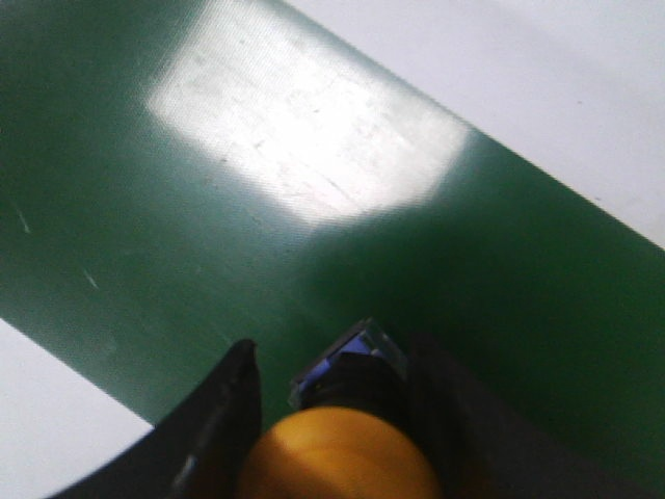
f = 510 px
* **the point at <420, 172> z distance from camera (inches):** 7
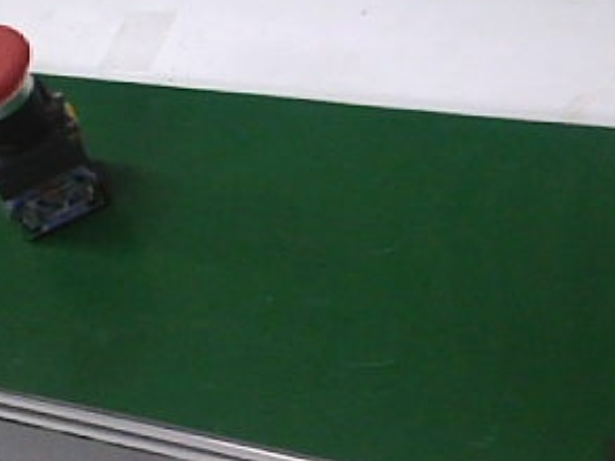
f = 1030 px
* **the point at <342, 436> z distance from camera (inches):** 12
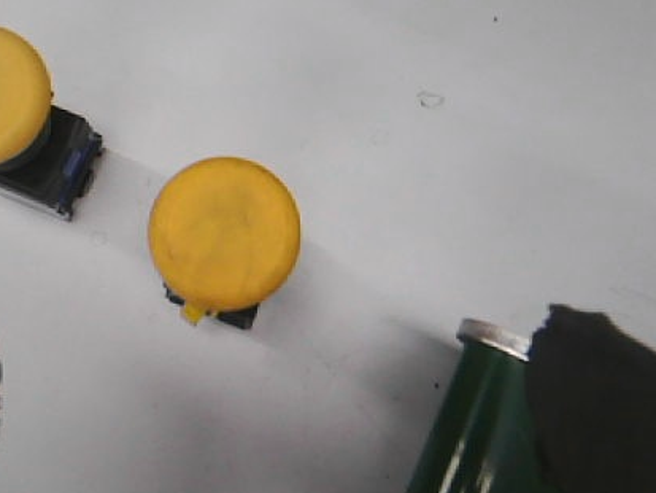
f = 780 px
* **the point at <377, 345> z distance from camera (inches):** 10
